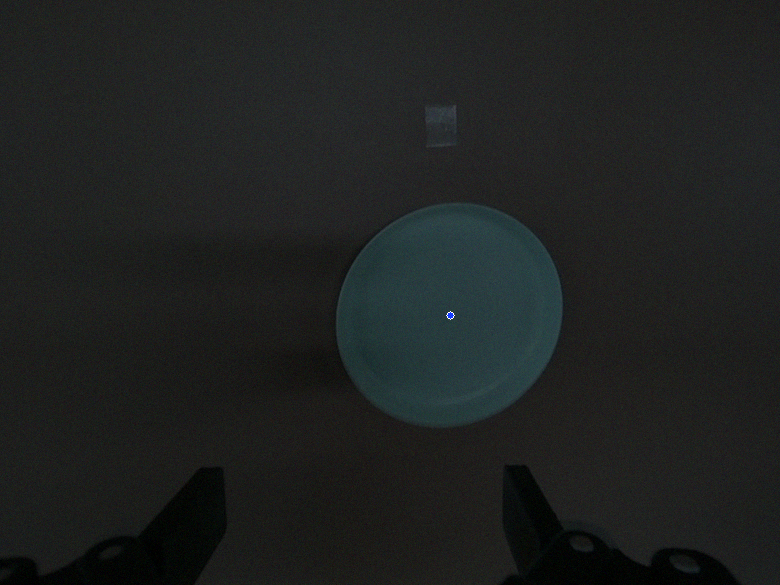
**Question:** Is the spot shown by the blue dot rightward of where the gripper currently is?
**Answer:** yes

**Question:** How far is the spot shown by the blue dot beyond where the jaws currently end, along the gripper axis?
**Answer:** 22.6 centimeters

